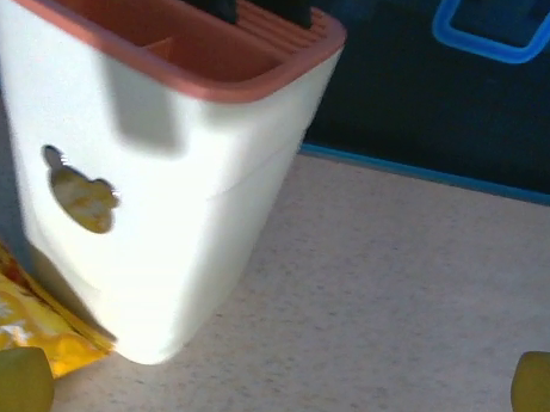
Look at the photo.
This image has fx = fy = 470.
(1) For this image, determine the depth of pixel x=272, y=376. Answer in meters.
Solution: 0.312 meters
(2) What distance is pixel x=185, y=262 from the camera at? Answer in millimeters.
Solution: 228 millimeters
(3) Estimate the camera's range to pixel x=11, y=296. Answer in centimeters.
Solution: 24.7 centimeters
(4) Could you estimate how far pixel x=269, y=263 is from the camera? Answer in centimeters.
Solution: 38.6 centimeters
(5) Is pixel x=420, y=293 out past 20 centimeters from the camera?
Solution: yes
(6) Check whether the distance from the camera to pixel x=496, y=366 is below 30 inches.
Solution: yes
